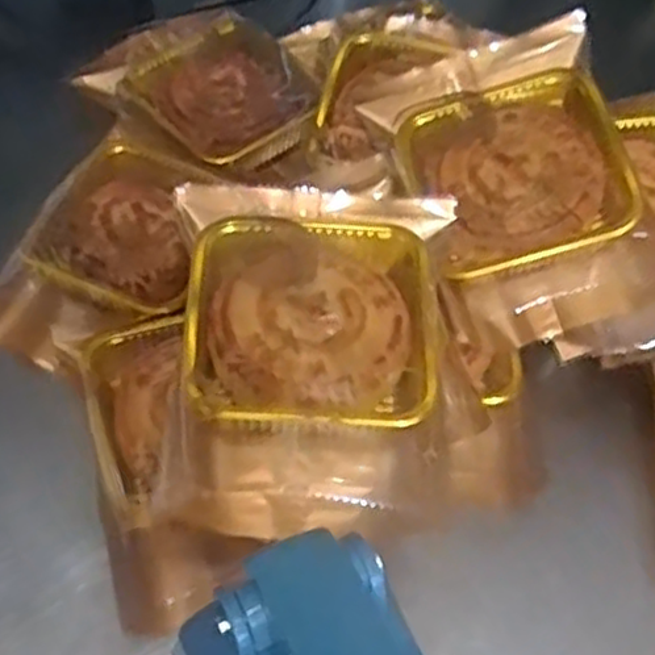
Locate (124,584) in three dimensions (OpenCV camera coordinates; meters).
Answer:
(-0.074, 0.094, 0.321)

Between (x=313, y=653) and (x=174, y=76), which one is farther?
(x=174, y=76)

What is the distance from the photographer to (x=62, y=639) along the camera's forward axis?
0.332 m

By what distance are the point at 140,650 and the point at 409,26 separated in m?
0.326

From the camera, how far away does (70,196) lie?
1.385 feet

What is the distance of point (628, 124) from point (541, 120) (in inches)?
2.13

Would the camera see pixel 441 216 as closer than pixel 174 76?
Yes

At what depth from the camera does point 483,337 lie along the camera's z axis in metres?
0.387

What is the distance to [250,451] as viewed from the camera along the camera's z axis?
319 millimetres

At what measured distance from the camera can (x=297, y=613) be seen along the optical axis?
242 millimetres

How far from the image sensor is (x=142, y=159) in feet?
1.465

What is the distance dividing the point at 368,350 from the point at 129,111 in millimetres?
227

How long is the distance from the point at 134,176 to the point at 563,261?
0.206 meters

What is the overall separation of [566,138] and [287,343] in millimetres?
163

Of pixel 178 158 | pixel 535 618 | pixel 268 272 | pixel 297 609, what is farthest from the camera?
pixel 178 158

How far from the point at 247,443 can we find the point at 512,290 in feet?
0.469

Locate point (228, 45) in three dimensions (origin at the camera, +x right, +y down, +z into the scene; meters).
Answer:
(-0.055, -0.156, 0.497)

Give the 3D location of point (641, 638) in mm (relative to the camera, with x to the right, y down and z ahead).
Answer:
(130, 129, 371)

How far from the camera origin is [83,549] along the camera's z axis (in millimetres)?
350

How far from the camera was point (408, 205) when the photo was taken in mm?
360

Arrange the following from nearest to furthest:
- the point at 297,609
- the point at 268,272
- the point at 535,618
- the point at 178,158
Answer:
the point at 297,609 → the point at 268,272 → the point at 535,618 → the point at 178,158

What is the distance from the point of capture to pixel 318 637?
0.799 feet
